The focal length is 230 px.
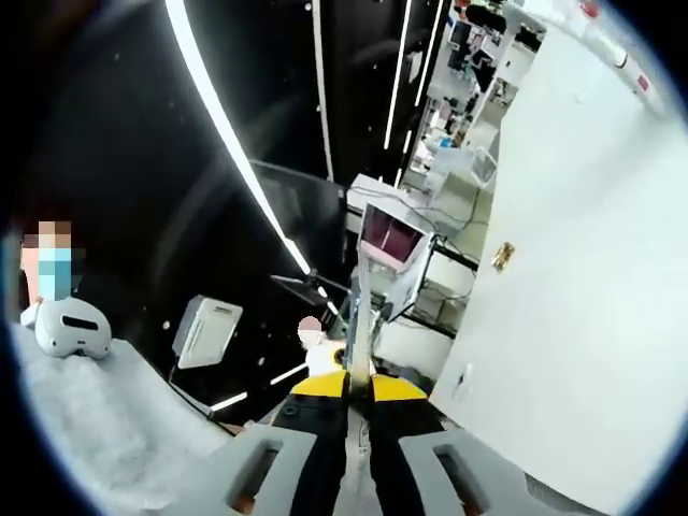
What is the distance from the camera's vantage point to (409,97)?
4.524 m

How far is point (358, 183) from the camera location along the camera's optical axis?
4.844 metres

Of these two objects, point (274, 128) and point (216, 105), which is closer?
point (216, 105)

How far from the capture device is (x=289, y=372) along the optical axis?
184.33 inches

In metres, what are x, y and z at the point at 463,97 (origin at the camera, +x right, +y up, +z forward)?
(2.387, 3.912, 3.635)

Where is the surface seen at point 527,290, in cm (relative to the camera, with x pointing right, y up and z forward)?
(25.9, -3.2, 27.9)

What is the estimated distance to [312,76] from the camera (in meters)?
2.023

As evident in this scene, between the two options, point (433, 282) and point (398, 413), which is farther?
point (433, 282)

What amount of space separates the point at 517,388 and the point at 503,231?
0.373 m

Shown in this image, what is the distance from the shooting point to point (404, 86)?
13.574ft

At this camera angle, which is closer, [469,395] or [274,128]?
[469,395]

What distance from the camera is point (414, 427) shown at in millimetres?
61

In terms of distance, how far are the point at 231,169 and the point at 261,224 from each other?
97.8 cm

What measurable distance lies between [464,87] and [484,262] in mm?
5397

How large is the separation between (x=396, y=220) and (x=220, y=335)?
2862 millimetres

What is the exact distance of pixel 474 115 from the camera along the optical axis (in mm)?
1815

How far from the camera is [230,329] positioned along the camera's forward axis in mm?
2702
